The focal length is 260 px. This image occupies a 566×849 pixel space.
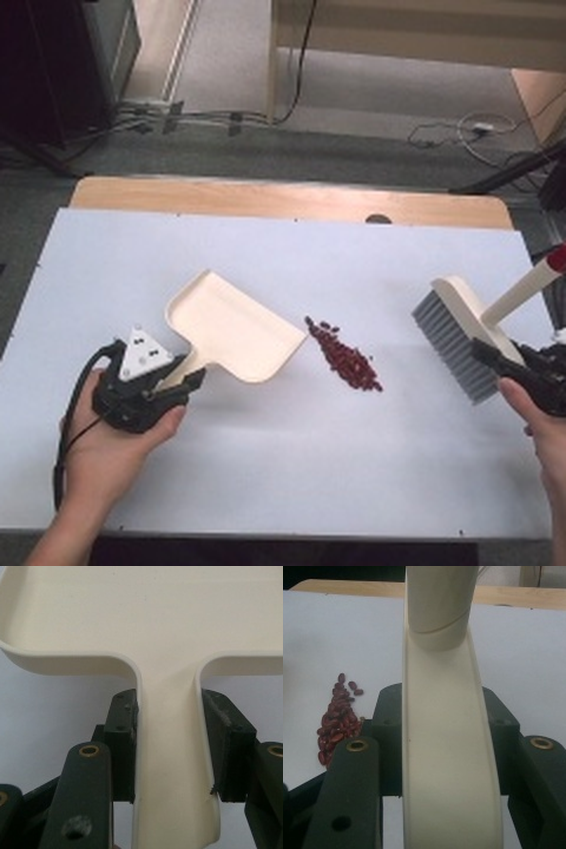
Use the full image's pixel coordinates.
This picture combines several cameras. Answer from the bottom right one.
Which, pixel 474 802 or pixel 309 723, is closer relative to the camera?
pixel 474 802

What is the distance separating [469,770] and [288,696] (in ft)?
1.037

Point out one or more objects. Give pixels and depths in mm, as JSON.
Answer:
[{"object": "beans", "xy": [337, 722], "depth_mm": 271}]

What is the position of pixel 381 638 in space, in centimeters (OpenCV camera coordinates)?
(-6.3, -10.1, 37.3)

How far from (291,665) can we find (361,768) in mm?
360

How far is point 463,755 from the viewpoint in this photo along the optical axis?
7.2cm

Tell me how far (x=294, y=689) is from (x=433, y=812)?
1.054 feet

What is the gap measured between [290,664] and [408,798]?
0.371m

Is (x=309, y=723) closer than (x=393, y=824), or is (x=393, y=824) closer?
(x=393, y=824)

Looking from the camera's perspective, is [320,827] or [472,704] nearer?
[320,827]

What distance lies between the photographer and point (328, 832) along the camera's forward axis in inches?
1.83

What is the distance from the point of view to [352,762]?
0.067 meters

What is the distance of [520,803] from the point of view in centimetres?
7.5

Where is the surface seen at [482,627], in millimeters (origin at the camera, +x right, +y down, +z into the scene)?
(78, -107, 346)

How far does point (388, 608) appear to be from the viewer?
0.430m

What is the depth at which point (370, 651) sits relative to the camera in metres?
0.356

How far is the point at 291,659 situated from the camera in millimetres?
379

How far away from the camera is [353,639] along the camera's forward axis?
1.264 ft
